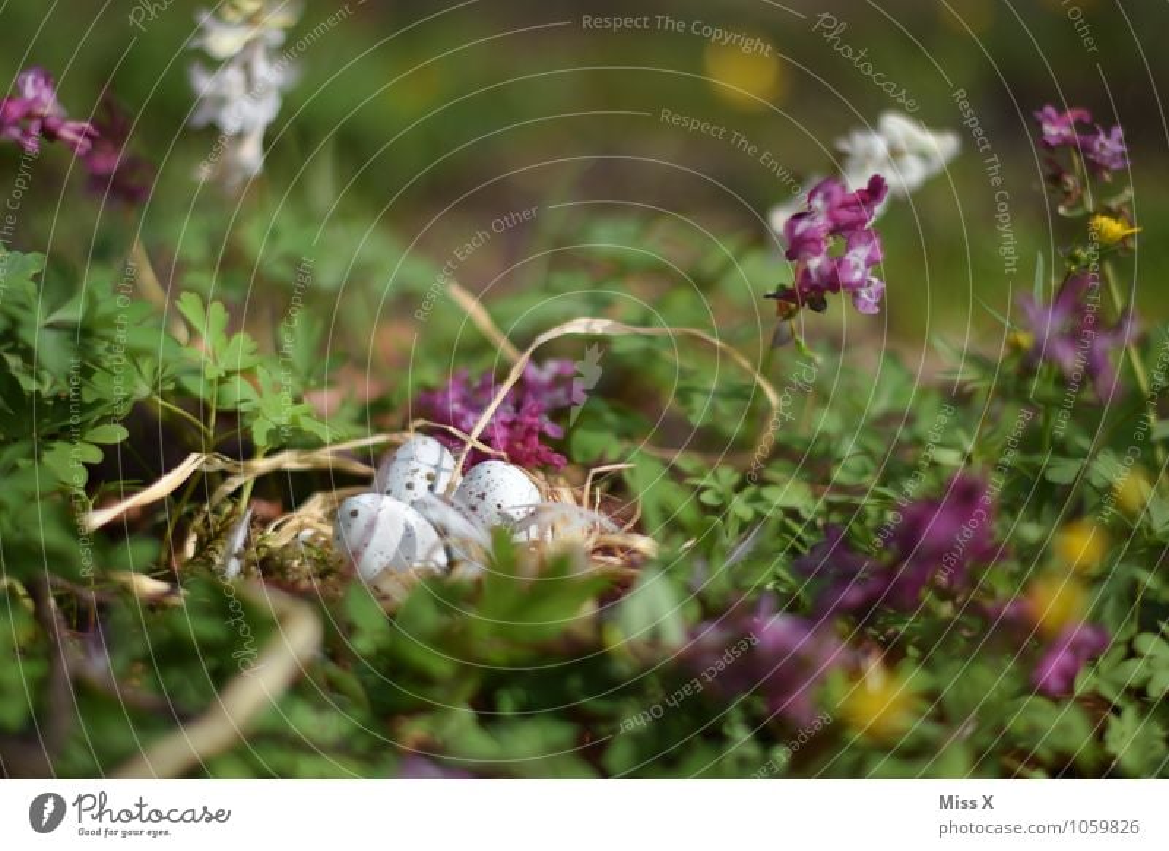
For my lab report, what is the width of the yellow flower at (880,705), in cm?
1.7 cm.
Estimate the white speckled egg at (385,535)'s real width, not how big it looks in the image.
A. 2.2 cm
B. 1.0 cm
A.
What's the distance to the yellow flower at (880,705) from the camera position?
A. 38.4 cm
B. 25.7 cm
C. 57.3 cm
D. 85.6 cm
C.
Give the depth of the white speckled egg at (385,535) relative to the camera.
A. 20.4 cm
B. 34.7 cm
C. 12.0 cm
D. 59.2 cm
D.
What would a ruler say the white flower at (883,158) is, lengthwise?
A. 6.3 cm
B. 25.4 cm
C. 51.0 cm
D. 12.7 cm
A.
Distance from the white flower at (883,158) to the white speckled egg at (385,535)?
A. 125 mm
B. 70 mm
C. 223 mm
C.
